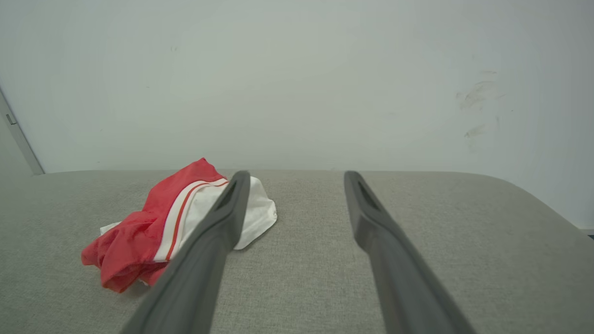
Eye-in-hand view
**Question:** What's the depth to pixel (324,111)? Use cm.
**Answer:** 61.8

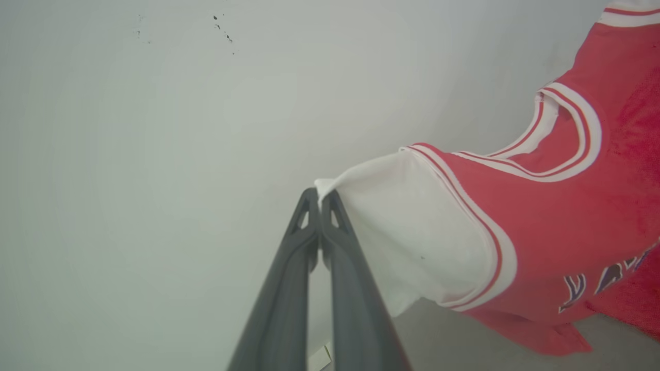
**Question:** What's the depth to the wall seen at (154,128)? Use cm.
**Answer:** 31.8

